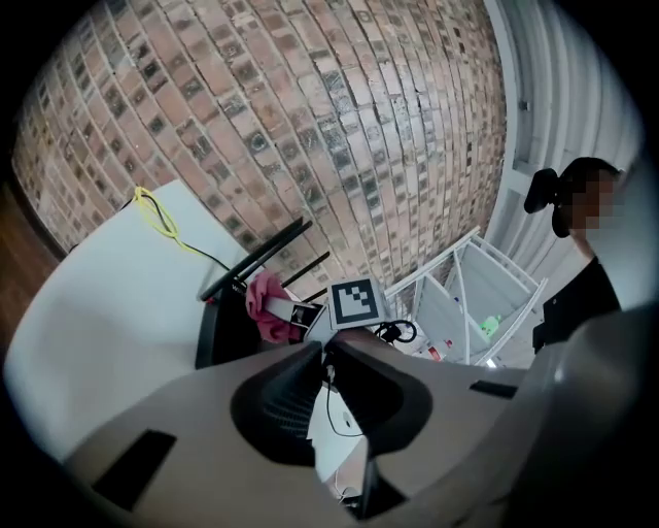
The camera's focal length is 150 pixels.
Query: Estimate the real-world distance between the surface at (428, 317) and the surface at (354, 290). Answer in m. Round it. Answer in JSON.
Result: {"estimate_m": 1.30}
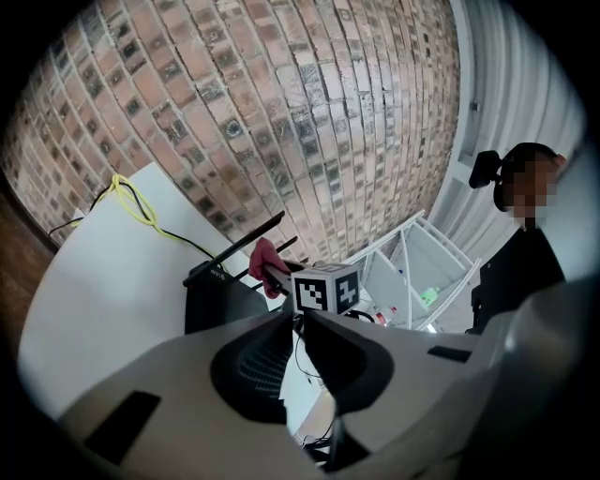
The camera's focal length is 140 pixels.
Query: Estimate the real-world distance between the surface at (179, 166) and the surface at (321, 117). Answer in m. Round it. Answer in JSON.
Result: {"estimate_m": 0.42}
